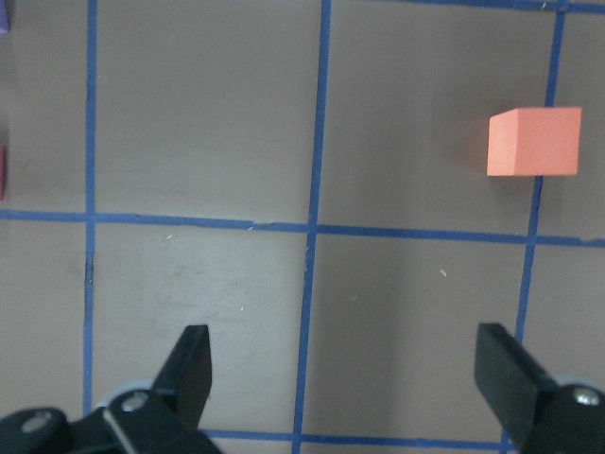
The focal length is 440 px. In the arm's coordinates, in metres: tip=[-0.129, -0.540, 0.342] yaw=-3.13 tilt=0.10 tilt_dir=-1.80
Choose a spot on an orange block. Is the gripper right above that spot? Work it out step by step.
Orange block: pixel (534, 141)
Going straight down, the gripper lands at: (320, 230)
Offset right in the picture ~ 0.196 m
Offset up in the picture ~ 0.087 m
Picture right, in the arm's axes = (cos(yaw), sin(yaw)) = (cos(-3.13), sin(-3.13)) = (-1.000, -0.012)
Picture up, in the arm's axes = (-sin(yaw), cos(yaw)) = (0.012, -1.000)
Move = offset right * picture right + offset up * picture up = 0.196 * (-1.000, -0.012) + 0.087 * (0.012, -1.000) = (-0.195, -0.089) m
Target = tip + move = (-0.129, -0.540) + (-0.195, -0.089) = (-0.324, -0.629) m
Distance to move = sqrt((-0.195)**2 + (-0.089)**2) = 0.214 m
Lined up (within 0.02 m)? 0.214 >= 0.02, so no
